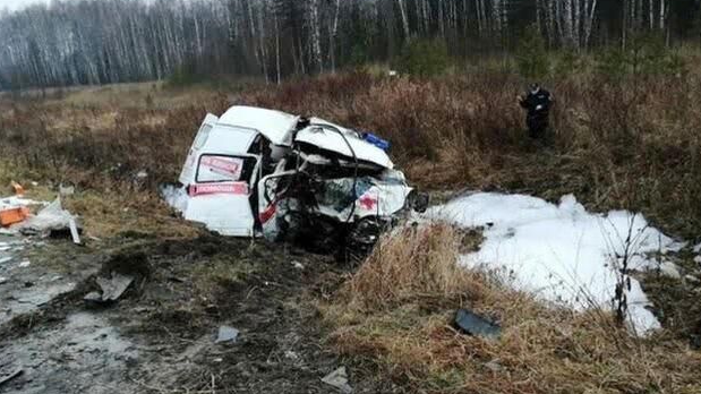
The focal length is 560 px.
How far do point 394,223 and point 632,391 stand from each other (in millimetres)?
3811

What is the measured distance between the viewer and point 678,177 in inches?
301

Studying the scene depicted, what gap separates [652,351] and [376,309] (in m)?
1.88

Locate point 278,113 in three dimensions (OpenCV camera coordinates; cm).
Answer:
(-100, -115, 777)

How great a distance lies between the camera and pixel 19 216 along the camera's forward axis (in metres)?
7.78

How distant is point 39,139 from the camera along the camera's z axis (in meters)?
19.4

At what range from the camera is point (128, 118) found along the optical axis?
858 inches

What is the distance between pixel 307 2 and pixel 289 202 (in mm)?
27704

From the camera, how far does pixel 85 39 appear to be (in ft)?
258

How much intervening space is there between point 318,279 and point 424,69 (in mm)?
11867

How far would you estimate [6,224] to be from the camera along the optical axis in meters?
7.61

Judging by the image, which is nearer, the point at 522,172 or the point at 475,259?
the point at 475,259

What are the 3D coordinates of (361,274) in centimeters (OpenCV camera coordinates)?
(10, 65, 472)

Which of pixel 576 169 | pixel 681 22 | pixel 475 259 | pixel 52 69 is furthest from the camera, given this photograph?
pixel 52 69

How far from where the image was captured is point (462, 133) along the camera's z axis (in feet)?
35.9

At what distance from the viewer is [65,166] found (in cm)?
1355

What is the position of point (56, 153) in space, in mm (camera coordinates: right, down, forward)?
(-8533, -1269, 16413)

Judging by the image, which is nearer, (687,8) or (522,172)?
(522,172)

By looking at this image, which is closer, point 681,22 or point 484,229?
point 484,229

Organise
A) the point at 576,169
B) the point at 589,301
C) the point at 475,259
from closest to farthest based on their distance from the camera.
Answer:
the point at 589,301 → the point at 475,259 → the point at 576,169

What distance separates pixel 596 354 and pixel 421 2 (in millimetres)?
38171

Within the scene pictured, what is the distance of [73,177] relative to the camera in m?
12.5

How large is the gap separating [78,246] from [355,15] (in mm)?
37494
